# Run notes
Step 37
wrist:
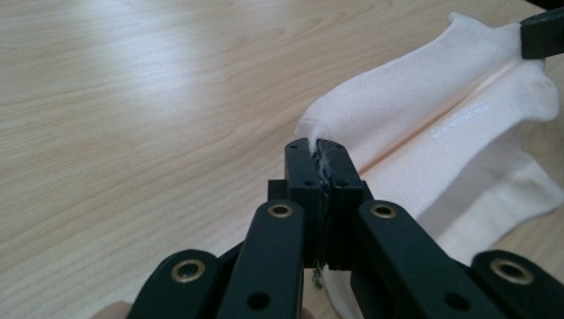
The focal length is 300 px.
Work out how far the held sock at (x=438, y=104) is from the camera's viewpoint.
5.6 inches.

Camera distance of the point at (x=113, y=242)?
5.8 inches.

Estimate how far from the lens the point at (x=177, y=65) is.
9.2 inches.

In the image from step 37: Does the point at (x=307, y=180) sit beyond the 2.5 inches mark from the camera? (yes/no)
Yes.

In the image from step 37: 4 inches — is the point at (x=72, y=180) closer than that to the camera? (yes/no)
No.

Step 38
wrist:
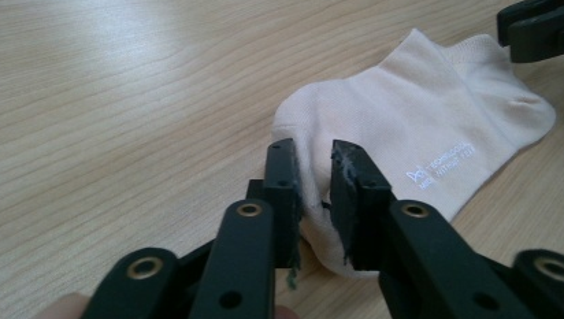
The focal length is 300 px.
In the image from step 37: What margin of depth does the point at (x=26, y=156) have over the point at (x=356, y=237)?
3.5 inches.

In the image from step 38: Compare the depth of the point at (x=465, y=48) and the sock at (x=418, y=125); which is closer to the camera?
The sock at (x=418, y=125).

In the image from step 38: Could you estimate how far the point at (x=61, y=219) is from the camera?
4.2 inches.

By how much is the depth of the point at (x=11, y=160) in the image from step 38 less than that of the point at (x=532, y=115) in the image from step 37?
1.5 inches.

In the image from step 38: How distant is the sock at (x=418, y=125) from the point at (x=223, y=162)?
3.9 inches.

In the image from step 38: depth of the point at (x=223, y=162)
5.2 inches.

